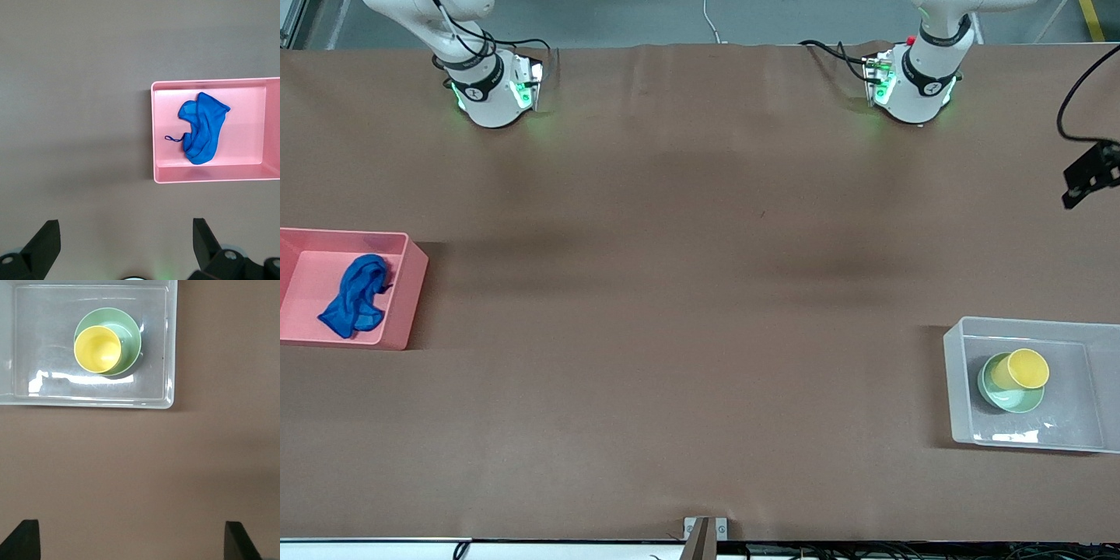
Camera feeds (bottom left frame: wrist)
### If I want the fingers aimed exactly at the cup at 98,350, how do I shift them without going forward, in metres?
0.080 left, 0.149 up

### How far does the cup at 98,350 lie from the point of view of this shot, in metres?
0.526

